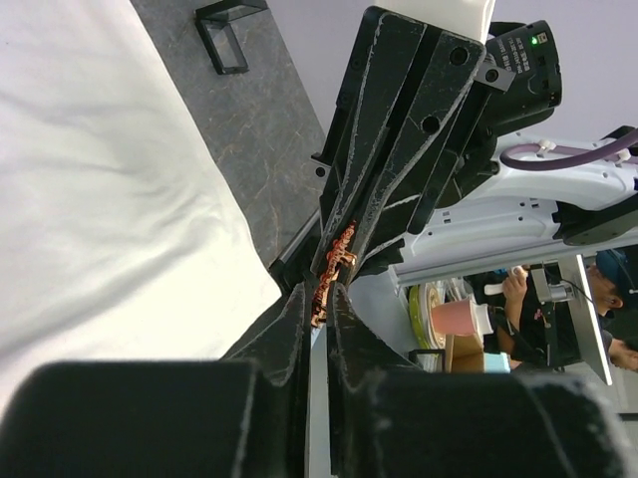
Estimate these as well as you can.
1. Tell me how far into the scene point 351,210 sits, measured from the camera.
16.1 cm.
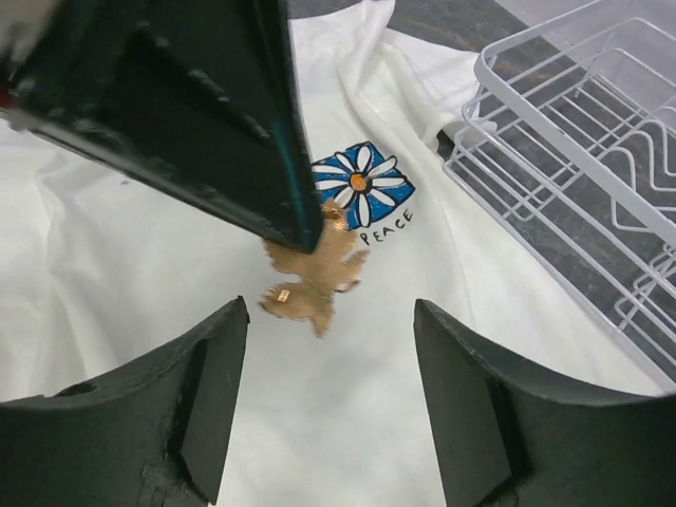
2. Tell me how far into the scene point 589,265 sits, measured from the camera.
32.4 cm.
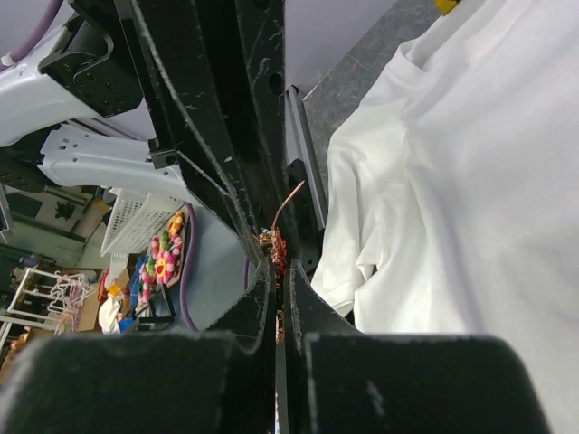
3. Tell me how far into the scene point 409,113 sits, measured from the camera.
36.5 cm.
